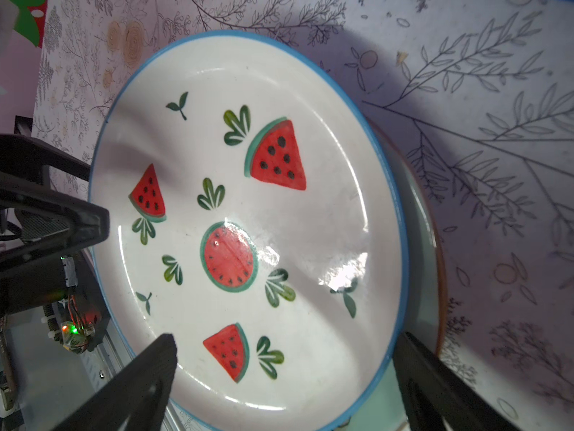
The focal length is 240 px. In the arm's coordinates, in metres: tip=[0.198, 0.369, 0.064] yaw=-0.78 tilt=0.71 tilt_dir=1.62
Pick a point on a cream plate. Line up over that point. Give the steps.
Cream plate: at (253, 254)
Spot straight below the gripper: (316, 317)
Offset right in the picture ~ -0.038 m
Offset up in the picture ~ 0.027 m
Picture right, in the arm's axes = (cos(yaw), sin(yaw)) = (cos(-0.78), sin(-0.78)) = (0.711, -0.703)
Picture up, in the arm's axes = (-sin(yaw), cos(yaw)) = (0.703, 0.711)
Move = offset right * picture right + offset up * picture up = -0.038 * (0.711, -0.703) + 0.027 * (0.703, 0.711) = (-0.008, 0.046) m
Goal = tip + move = (0.198, 0.369) + (-0.008, 0.046) = (0.190, 0.415) m
Length of the move = sqrt((-0.008)**2 + 0.046**2) = 0.047 m
Already lined up (within 0.02 m)? 0.047 >= 0.02, so no
